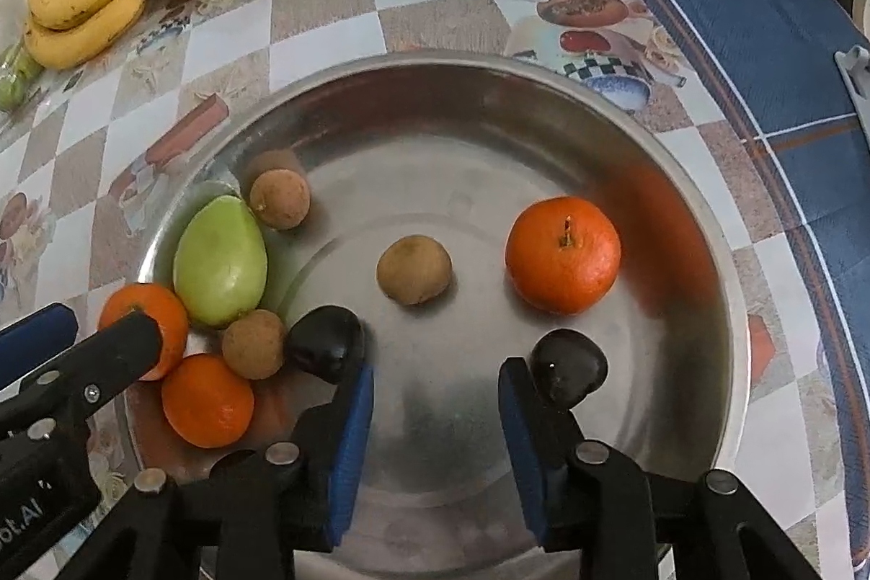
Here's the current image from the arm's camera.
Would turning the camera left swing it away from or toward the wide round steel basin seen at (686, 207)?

away from

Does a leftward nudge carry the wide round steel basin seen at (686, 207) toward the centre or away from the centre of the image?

toward the centre

